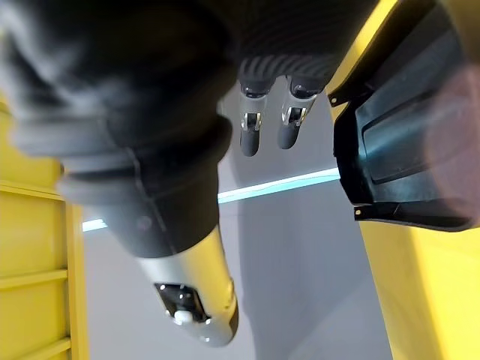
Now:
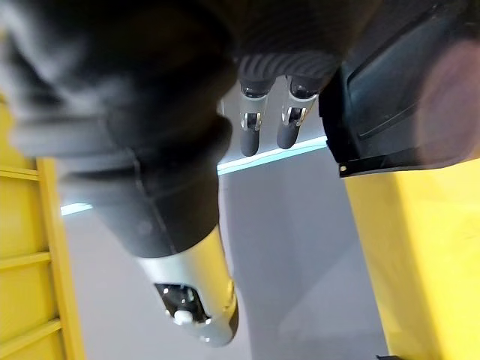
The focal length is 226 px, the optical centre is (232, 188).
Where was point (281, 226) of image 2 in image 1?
[291, 256]
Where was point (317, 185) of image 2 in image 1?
[328, 217]
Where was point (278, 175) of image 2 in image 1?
[290, 204]
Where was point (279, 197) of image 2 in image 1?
[290, 227]
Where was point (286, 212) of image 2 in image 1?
[297, 242]
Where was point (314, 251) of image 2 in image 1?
[324, 284]
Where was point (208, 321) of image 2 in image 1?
on the gripper
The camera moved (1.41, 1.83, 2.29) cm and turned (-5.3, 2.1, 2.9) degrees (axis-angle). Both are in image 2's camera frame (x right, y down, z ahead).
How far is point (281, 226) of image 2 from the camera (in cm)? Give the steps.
Match in image 1: (291, 256)
Lens distortion: small
Corrected for the turn = (291, 256) rotated by (5.3, -2.1, -2.9) degrees = (284, 231)
Disparity in y = 231 - 226 = 5 px, too small to triangulate
Depth ≈ 71.4 cm
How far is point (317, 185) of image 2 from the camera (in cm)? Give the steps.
Match in image 1: (328, 217)
Lens distortion: small
Corrected for the turn = (328, 217) rotated by (5.3, -2.1, -2.9) degrees = (319, 191)
Disparity in y = 191 - 185 = 6 px, too small to triangulate
Depth ≈ 68.9 cm
